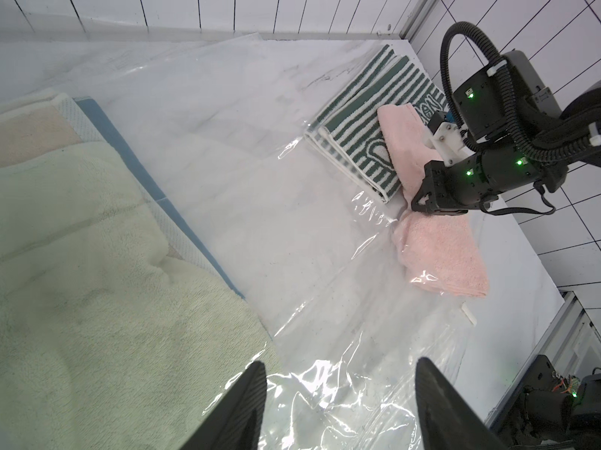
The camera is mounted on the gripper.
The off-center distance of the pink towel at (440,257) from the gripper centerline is 0.19 metres right.
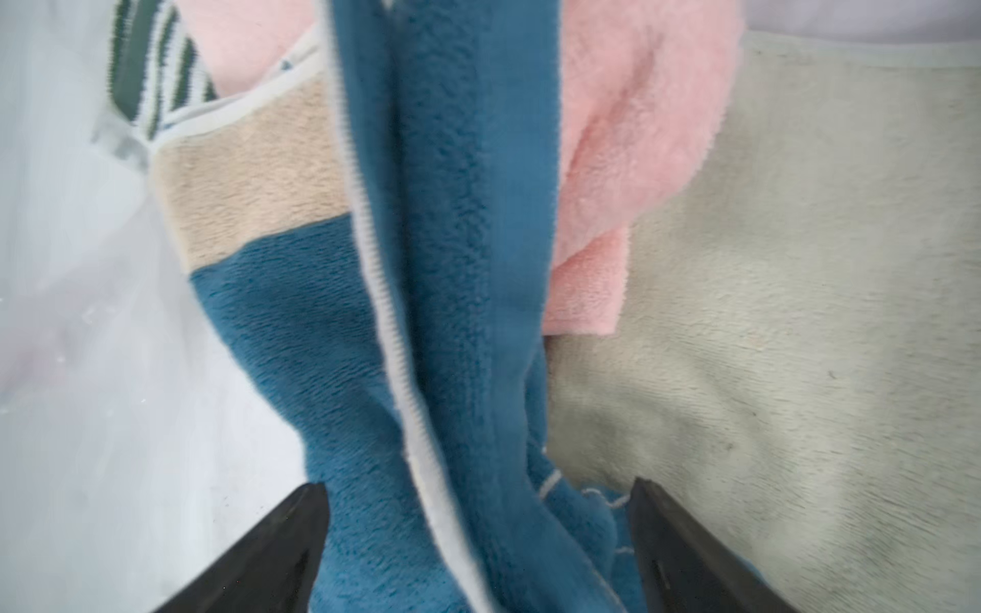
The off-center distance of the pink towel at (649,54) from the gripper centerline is 0.04 metres right.
